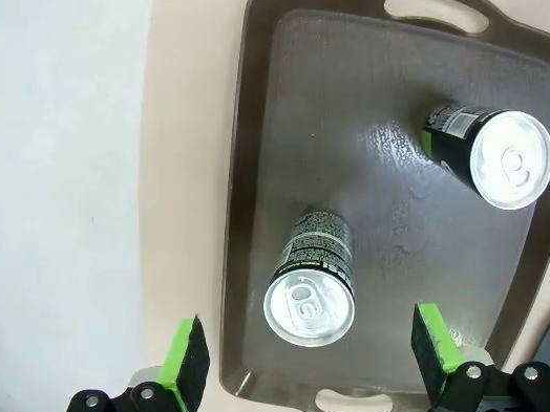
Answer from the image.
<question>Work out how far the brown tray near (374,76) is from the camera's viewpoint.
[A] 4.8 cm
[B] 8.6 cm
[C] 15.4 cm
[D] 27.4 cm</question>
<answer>D</answer>
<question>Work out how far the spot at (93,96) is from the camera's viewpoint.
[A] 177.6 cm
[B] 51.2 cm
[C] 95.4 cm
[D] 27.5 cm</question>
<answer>C</answer>
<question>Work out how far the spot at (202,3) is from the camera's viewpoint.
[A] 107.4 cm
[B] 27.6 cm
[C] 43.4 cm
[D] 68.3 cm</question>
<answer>B</answer>
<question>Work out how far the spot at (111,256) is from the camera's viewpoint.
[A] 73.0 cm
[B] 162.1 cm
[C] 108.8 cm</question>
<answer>C</answer>
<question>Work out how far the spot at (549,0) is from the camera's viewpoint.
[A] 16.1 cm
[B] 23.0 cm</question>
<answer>B</answer>
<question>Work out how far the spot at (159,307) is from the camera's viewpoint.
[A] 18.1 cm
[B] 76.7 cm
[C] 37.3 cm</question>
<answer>C</answer>
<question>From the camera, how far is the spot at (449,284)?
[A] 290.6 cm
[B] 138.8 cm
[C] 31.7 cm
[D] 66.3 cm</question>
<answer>C</answer>
